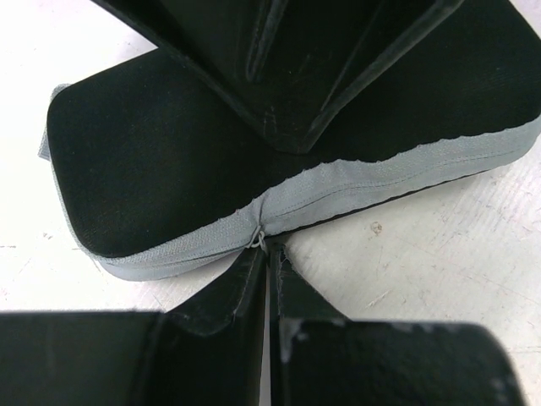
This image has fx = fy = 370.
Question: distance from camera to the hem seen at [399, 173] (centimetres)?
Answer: About 12.0 centimetres.

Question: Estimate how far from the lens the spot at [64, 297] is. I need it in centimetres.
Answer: About 16.1 centimetres.

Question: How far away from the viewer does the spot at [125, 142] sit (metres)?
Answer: About 0.124 metres.

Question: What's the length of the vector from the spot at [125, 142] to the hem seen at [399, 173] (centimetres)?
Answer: About 9.2 centimetres.

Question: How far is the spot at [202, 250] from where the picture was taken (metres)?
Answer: About 0.123 metres.

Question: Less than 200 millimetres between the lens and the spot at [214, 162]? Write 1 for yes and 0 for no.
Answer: 1

